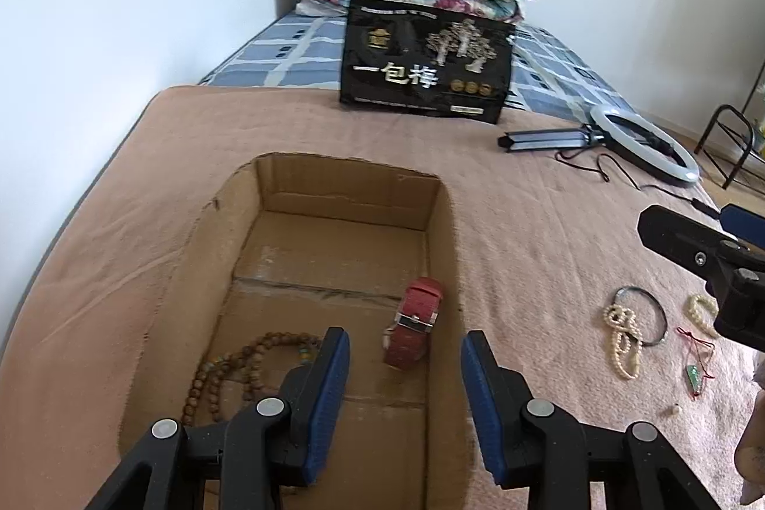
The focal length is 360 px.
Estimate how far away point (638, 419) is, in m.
0.220
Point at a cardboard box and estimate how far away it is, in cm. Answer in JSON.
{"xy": [305, 244], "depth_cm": 29.4}
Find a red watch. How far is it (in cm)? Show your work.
Position in the image: (406, 338)
Edge pixels: (397, 368), (424, 277)
Apparent span = sqrt((424 - 397)**2 + (368 - 277)**2) = 95 px
True span ~ 5.8 cm
Depth = focal length * true span / apparent span = 360 * 5.8 / 95 = 22.0 cm
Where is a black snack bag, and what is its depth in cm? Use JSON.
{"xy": [409, 59], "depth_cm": 43.2}
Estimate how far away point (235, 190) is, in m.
0.260
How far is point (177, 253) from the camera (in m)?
0.270
